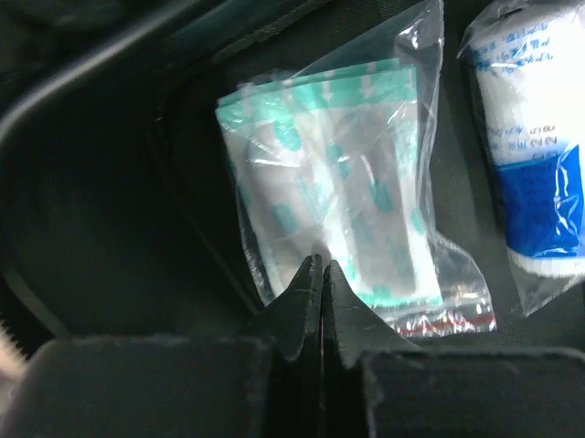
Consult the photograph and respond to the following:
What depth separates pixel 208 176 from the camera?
14.8 cm

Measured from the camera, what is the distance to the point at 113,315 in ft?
0.326

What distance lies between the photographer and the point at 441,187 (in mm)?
144

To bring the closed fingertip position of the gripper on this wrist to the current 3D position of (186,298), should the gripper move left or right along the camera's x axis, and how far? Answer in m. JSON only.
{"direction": "left", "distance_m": 0.045}

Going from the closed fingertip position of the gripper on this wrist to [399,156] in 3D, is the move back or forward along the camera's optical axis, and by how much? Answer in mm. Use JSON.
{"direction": "back", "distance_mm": 29}

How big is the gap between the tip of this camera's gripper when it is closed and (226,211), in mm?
42

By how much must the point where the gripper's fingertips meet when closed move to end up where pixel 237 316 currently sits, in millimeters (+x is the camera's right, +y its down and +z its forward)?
(-32, 19, 8)

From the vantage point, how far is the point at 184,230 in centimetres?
14.5

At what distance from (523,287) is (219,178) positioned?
0.385 feet

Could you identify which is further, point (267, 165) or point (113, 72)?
point (267, 165)

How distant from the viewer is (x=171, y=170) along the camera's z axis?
146 millimetres

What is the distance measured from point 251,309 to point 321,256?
1.83 inches

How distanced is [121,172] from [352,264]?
8.1 cm

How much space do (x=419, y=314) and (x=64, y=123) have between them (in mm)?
126

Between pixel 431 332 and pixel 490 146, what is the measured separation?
76mm

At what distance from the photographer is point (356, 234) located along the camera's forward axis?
13.7 cm

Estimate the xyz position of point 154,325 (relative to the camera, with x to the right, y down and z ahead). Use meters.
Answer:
(-0.038, 0.029, 0.111)

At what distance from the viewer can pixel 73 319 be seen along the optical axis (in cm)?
8.9

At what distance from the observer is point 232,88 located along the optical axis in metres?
0.134

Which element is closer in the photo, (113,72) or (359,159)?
(113,72)

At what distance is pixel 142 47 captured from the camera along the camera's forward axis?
64 millimetres

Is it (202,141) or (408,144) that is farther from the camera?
(202,141)

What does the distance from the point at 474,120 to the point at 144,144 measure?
11.2 centimetres

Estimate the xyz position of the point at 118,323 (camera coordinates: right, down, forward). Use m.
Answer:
(-0.042, 0.026, 0.099)

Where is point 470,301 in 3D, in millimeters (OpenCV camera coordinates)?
(69, 32, 147)

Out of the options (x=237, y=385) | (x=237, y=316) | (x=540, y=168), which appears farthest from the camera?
(x=237, y=316)

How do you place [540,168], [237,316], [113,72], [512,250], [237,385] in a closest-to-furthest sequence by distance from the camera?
[237,385] < [113,72] < [540,168] < [512,250] < [237,316]
